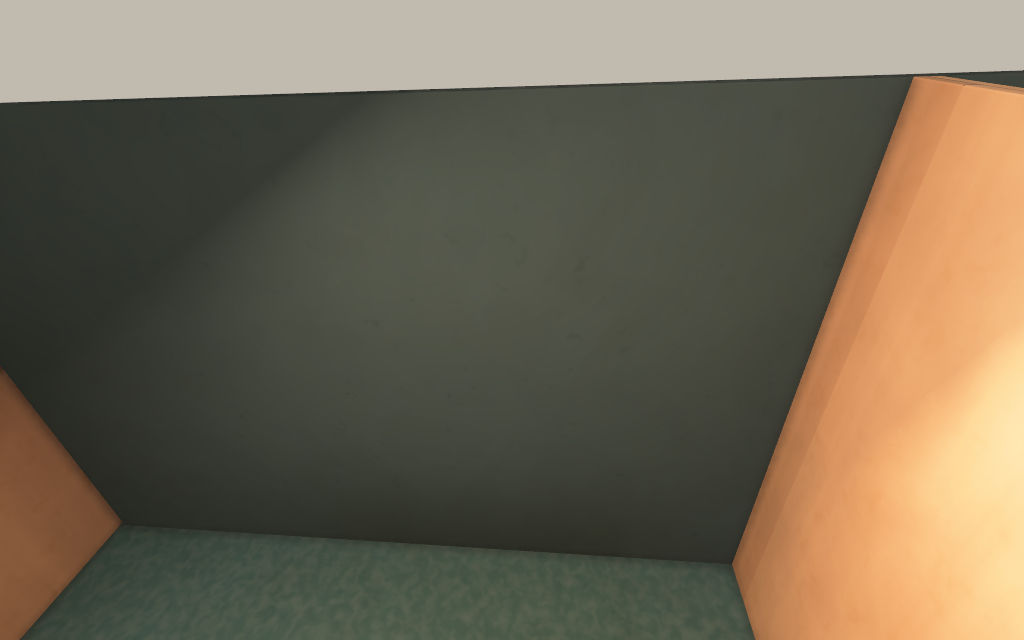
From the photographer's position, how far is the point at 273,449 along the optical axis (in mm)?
1869

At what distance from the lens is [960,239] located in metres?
0.887

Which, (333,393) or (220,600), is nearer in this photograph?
(333,393)

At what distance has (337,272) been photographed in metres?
1.405

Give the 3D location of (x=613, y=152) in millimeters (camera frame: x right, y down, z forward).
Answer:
(248, -410, 1151)

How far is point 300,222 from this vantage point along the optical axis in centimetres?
132.9

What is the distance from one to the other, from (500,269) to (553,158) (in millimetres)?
341

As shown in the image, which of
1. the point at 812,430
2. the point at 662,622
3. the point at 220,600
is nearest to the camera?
the point at 812,430

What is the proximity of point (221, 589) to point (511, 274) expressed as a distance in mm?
1880

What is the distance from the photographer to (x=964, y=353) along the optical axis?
0.874m

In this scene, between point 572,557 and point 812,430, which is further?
point 572,557

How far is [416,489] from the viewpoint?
75.68 inches

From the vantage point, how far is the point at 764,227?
121.6 cm

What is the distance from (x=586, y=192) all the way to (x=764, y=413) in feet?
3.149

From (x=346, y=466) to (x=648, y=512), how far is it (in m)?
1.217

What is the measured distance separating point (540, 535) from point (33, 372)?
205.8 centimetres

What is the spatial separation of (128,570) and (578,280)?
7.750ft

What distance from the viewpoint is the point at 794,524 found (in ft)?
4.867

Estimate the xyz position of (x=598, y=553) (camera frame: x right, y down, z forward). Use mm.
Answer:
(376, 1014, 2044)

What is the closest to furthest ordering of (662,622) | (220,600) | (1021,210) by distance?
(1021,210) < (662,622) < (220,600)

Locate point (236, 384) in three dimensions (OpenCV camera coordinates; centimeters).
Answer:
(-99.2, 23.2, 169.5)

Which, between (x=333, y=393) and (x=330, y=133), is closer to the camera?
(x=330, y=133)

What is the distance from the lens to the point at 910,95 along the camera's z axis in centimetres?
102.1
